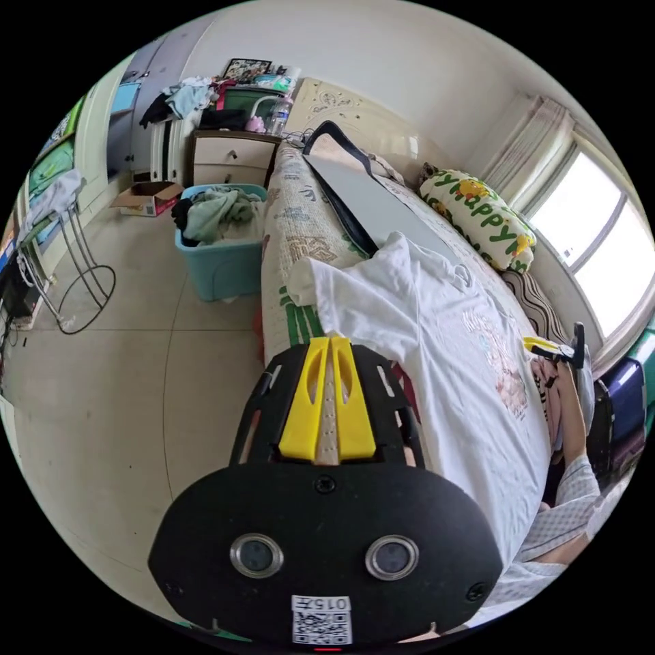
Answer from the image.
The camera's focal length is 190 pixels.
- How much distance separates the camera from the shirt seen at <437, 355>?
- 23.2 cm
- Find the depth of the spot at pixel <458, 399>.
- 20.4 cm
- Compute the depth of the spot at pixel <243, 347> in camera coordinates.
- 66.4 cm
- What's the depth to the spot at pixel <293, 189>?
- 43.7 cm
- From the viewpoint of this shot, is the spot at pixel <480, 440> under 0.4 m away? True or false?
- true
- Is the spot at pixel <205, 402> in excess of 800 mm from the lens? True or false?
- false
